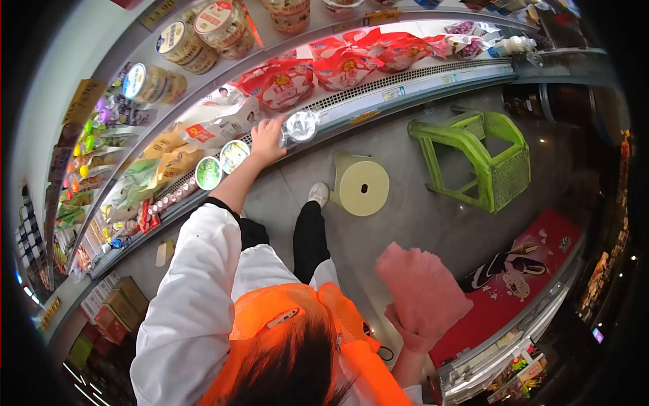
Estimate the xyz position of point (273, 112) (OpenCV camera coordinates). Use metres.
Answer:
(-0.179, -0.297, 0.630)

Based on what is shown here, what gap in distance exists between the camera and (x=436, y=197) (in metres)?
1.19

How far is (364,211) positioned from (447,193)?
0.46 m

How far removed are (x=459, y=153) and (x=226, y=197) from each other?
50.93 inches

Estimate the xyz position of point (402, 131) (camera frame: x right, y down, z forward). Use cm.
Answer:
(40.8, -38.5, 103.9)

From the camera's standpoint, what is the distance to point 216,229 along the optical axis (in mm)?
246

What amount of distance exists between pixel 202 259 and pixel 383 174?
81.7cm

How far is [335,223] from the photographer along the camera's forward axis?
3.968 ft

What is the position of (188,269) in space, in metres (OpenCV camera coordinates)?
(-0.149, 0.072, 0.177)

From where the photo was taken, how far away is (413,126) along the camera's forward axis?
0.99 metres

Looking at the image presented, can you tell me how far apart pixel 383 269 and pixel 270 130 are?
398 mm

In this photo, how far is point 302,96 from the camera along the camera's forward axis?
636mm

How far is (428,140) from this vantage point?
0.91 metres

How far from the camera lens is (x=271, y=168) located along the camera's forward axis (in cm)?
103.7

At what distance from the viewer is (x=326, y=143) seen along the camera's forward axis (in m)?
1.01

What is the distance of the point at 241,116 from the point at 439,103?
3.601 feet

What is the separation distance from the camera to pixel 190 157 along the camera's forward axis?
576 mm
